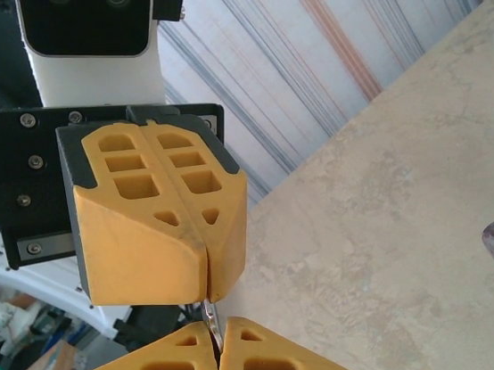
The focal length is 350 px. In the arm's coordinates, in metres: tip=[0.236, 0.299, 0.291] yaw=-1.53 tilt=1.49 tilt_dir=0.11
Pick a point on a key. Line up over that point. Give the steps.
Key: at (212, 319)
Going straight down, the gripper lands at: (225, 345)
Error right in the picture ~ 0.003 m
Error up in the picture ~ 0.002 m
Picture right, in the arm's axes = (cos(yaw), sin(yaw)) = (cos(-1.53), sin(-1.53)) = (0.041, -0.999)
Picture up, in the arm's axes = (-sin(yaw), cos(yaw)) = (0.999, 0.041)
Move = error right * picture right + error up * picture up = 0.003 * (0.041, -0.999) + 0.002 * (0.999, 0.041) = (0.002, -0.003) m
Target = tip + move = (0.236, 0.299) + (0.002, -0.003) = (0.238, 0.296) m
Distance to move = sqrt(0.002**2 + (-0.003)**2) = 0.004 m
Lined up before moving (within 0.02 m)? 0.004 < 0.02, so yes
